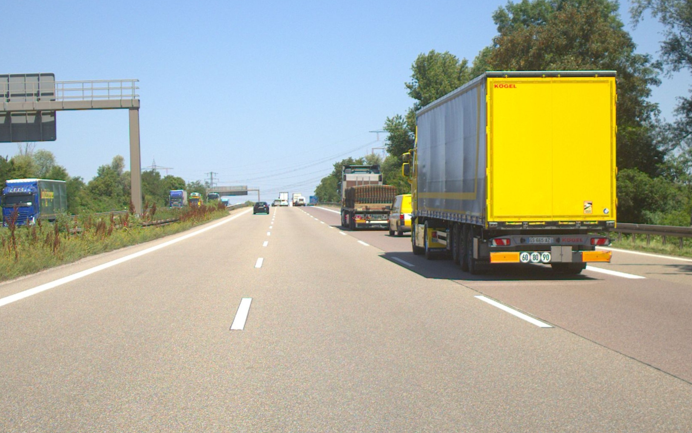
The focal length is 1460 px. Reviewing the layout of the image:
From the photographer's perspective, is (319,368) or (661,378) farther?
(319,368)

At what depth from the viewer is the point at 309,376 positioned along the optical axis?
13.0 meters

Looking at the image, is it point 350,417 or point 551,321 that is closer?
point 350,417

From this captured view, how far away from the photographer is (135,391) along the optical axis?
39.3 feet

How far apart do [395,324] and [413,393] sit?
22.2 feet

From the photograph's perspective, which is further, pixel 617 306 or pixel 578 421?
pixel 617 306

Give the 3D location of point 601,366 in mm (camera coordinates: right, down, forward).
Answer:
(2389, 1395, 13720)

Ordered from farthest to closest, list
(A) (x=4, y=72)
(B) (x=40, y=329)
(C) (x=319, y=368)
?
(A) (x=4, y=72) > (B) (x=40, y=329) > (C) (x=319, y=368)

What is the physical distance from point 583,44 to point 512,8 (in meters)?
10.3

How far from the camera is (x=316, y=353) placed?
1497 cm

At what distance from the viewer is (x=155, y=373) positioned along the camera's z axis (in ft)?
43.6

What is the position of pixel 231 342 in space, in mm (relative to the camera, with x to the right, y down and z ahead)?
(-1259, 1383, 16081)

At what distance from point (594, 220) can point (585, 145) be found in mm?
1422

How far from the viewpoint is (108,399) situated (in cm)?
1147

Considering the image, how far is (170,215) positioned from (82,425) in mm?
65510

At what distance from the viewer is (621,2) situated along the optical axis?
78.7 metres

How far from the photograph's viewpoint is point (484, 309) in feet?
68.7

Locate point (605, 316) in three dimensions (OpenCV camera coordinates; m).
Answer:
(3.50, 1.34, 19.75)

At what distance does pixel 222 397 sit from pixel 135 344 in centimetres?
460

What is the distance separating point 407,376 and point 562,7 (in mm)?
66859

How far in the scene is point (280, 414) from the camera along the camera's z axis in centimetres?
1059

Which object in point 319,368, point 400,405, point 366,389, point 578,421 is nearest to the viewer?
point 578,421

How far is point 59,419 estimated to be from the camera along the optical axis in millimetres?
10378
